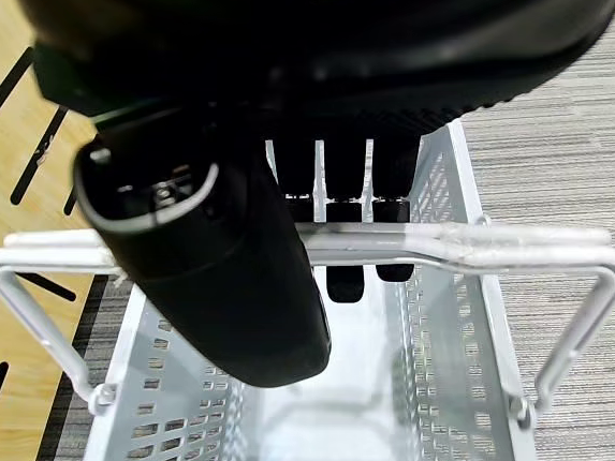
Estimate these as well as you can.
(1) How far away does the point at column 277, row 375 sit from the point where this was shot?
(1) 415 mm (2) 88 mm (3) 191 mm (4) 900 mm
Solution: 2
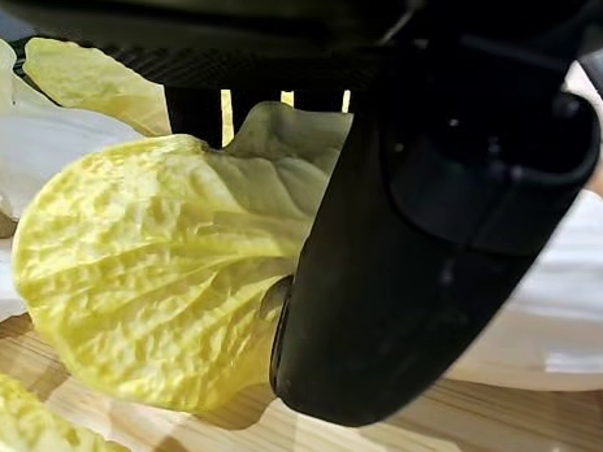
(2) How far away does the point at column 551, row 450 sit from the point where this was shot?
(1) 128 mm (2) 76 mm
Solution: 1
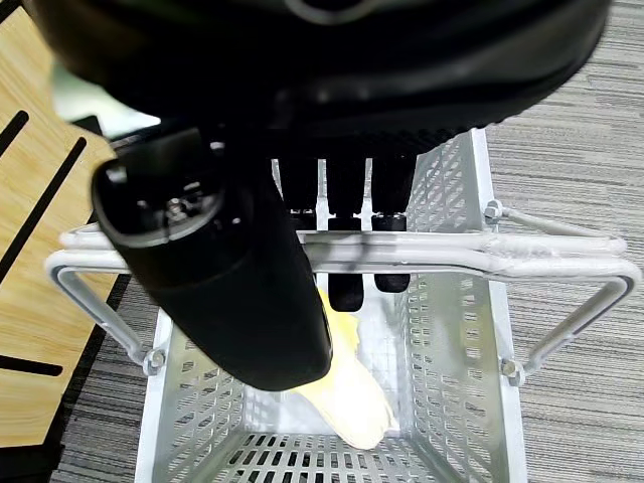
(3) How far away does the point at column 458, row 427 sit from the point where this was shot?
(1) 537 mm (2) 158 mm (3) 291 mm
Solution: 3
